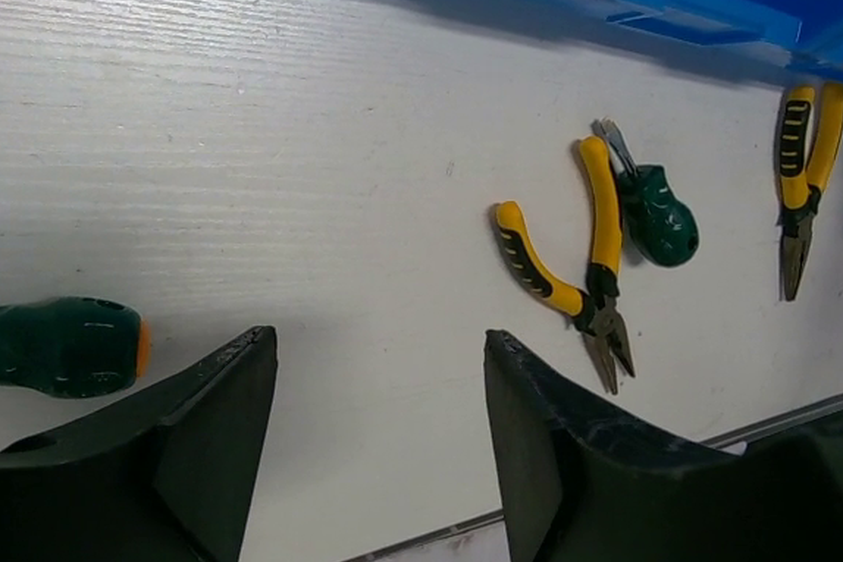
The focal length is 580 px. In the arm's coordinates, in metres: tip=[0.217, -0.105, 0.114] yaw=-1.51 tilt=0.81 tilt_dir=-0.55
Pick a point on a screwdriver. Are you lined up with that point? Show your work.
Screwdriver: at (68, 345)
Where the gripper would land if lowered vertically: (258, 264)
Error right in the picture ≈ -0.071 m
Error up in the picture ≈ -0.013 m
Picture right, in the arm's axes = (cos(yaw), sin(yaw)) = (cos(-1.51), sin(-1.51)) = (0.061, -0.998)
Picture up, in the arm's axes = (-sin(yaw), cos(yaw)) = (0.998, 0.061)
Move = error right * picture right + error up * picture up = -0.071 * (0.061, -0.998) + (-0.013) * (0.998, 0.061) = (-0.017, 0.070) m
Target = tip + move = (0.217, -0.105) + (-0.017, 0.070) = (0.200, -0.035) m
Length of the move = sqrt((-0.017)^2 + 0.070^2) = 0.072 m
Lined up (within 0.02 m)? 0.072 >= 0.02, so no
